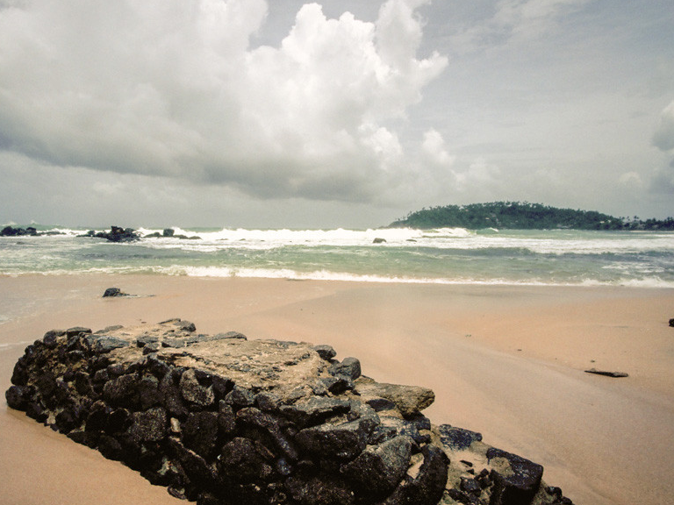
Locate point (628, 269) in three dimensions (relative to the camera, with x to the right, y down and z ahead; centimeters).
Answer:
(1380, 85, 1640)

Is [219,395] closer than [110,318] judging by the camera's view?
Yes

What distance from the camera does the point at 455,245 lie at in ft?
112

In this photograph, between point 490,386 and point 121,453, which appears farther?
point 490,386

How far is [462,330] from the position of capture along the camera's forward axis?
718 cm

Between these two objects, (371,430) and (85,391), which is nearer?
(371,430)

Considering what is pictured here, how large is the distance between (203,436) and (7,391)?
313 cm

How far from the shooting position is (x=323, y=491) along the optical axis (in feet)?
6.98

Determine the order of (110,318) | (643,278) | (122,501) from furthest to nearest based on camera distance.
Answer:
(643,278) → (110,318) → (122,501)

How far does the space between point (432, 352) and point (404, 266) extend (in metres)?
11.4

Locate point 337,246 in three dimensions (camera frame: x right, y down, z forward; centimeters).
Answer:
(5, -44, 3211)

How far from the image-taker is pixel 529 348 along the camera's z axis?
6216 millimetres

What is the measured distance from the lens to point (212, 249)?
28907 millimetres

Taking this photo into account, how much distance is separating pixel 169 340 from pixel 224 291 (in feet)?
24.7

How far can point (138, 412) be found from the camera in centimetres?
310

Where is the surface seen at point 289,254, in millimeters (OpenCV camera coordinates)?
(-3159, 201, 23308)

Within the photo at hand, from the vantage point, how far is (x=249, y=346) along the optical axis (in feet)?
12.3

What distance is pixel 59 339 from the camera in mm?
4091

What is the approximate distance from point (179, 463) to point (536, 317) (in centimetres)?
787

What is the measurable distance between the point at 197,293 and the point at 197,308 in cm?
203

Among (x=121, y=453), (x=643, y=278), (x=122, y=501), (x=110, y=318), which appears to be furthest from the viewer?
(x=643, y=278)

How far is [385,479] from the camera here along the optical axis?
6.62 feet

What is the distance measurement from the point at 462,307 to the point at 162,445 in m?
7.73
